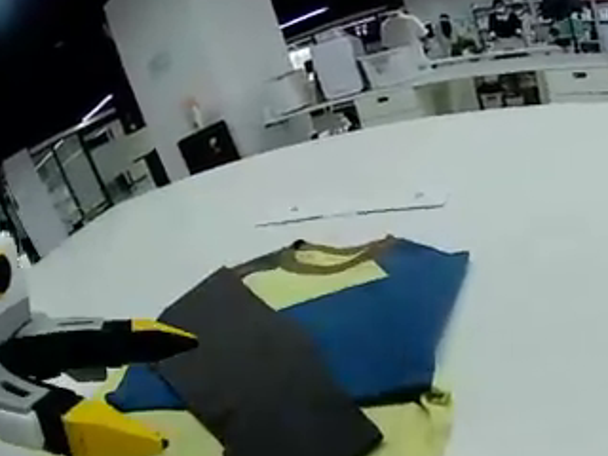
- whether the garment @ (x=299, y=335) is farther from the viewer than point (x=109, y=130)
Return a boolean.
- False
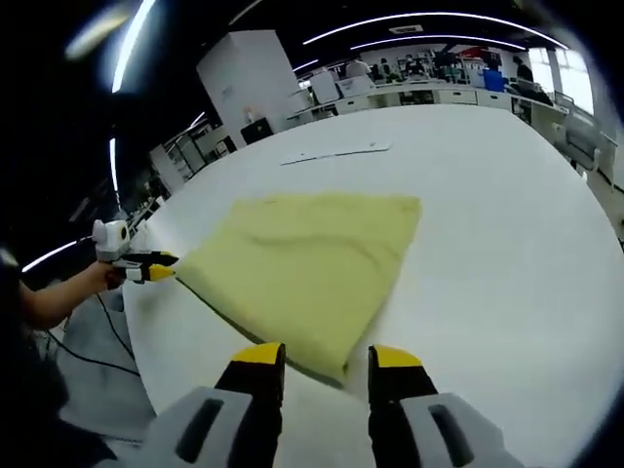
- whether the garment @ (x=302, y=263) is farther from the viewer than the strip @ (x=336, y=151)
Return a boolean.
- False
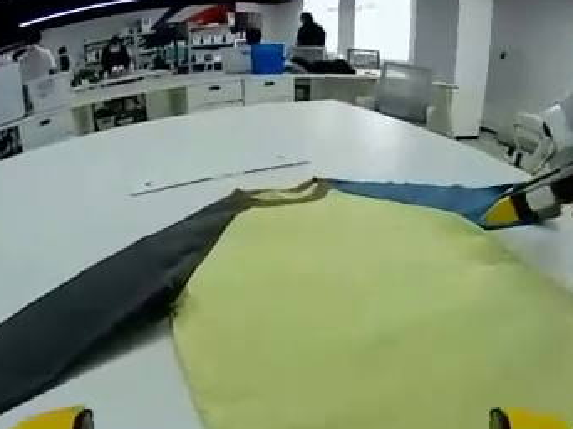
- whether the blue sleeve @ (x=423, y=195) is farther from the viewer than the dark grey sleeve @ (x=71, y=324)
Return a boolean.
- True
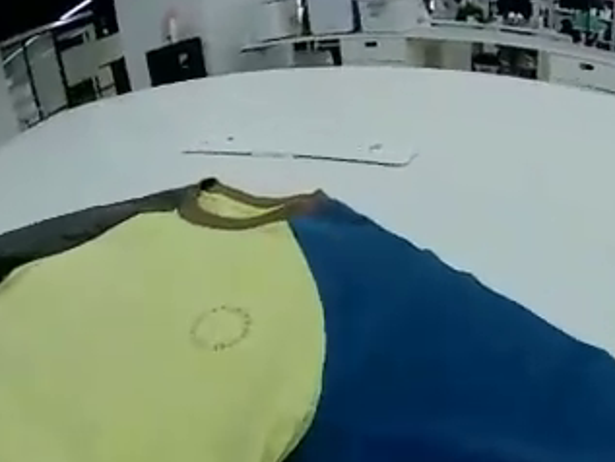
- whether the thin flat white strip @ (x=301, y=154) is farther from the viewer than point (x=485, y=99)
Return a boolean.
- False
